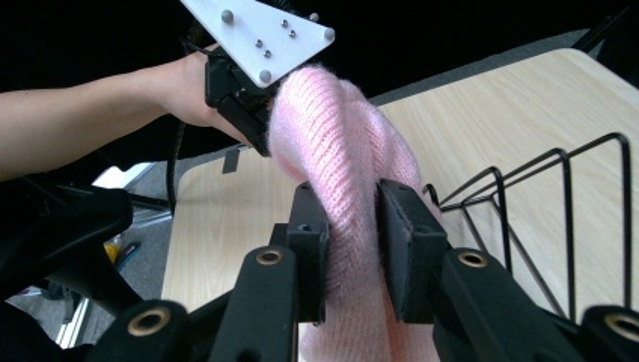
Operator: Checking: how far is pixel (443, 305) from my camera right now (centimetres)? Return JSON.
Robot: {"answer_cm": 7.0}
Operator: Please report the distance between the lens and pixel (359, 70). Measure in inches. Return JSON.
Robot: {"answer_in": 44.8}
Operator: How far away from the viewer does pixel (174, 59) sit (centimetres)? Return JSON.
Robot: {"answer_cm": 101.9}
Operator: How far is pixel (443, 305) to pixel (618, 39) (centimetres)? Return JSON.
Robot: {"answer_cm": 148.4}
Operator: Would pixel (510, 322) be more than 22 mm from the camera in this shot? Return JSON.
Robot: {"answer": true}
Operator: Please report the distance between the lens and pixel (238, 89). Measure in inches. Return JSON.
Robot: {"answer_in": 8.9}
